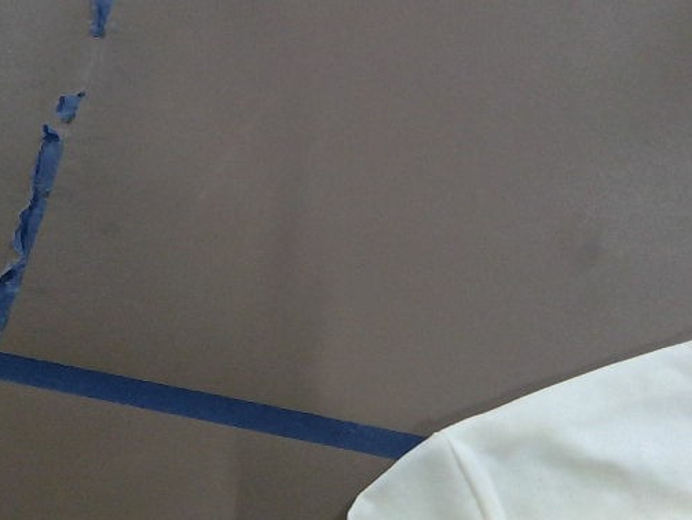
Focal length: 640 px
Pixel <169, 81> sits 268mm from the camera.
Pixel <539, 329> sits 248mm from the camera.
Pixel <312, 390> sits 236mm from the camera.
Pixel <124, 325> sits 239mm from the camera.
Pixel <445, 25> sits 283mm from the camera.
